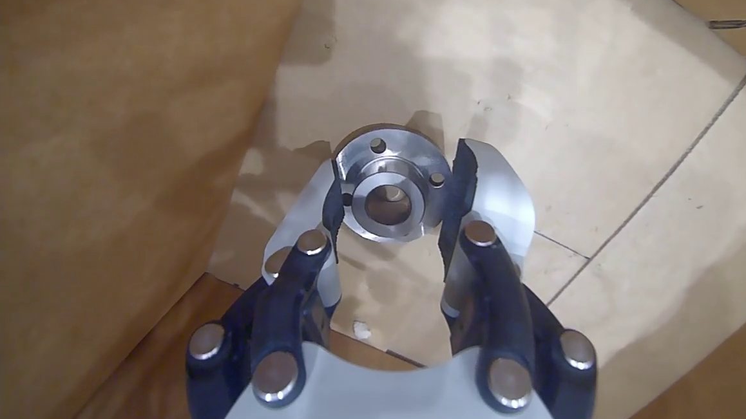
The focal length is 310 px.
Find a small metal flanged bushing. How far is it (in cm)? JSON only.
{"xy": [395, 175], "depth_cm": 11.0}
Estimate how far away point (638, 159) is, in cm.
13.3
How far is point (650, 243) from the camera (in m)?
0.147
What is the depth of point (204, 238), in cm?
14.4
